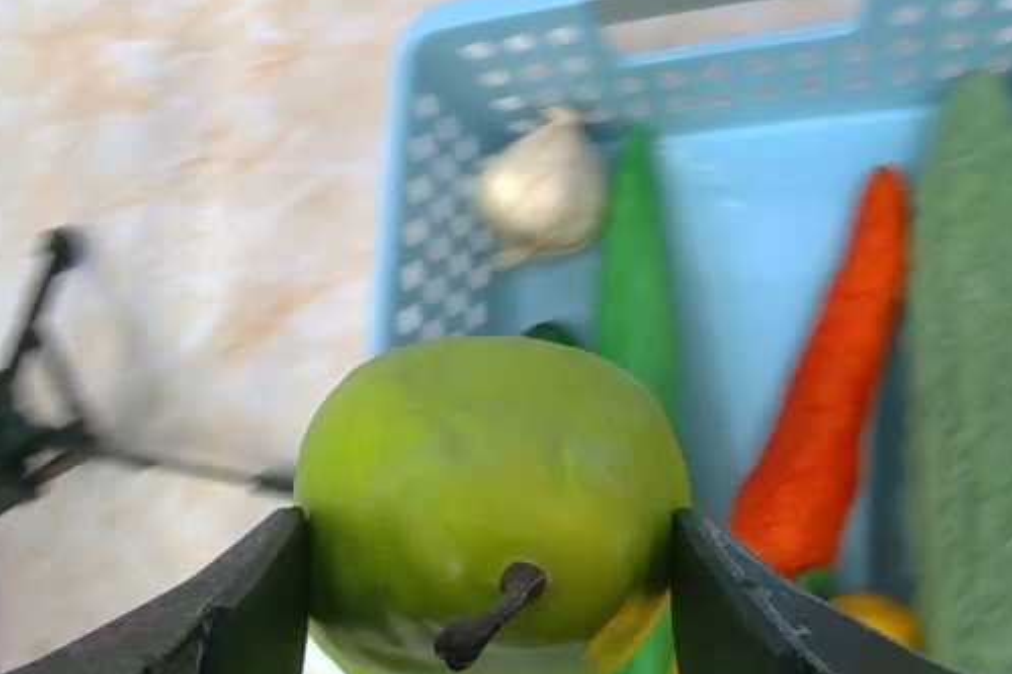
If you pan a magnifier upward starting at the photo's bottom edge, which of the mushroom near (543, 189) or the red pepper near (834, 381) does it pass over first?
Answer: the red pepper
With y measured downward from the top of the image, whose center has the lower y number, the green pear near (494, 490) or the red pepper near (834, 381)?
Answer: the red pepper
If y coordinates were measured upward from the bottom edge of the photo, which of the green pear near (494, 490) or the mushroom near (543, 189) would have the smaller y?
Answer: the green pear
Which arrow key, right or left, moves a cursor on this image from the mushroom near (543, 189) toward the red pepper near (834, 381)?
Answer: right
After mirroring the image horizontally, which of the two has the smaller x coordinate, the red pepper near (834, 381) or the green pear near (494, 490)?
Answer: the red pepper
In 'the red pepper near (834, 381) is ___ the camera than the green pear near (494, 490)', which phrase, farther from or closer to, would make the sentence wrong?
Answer: closer to
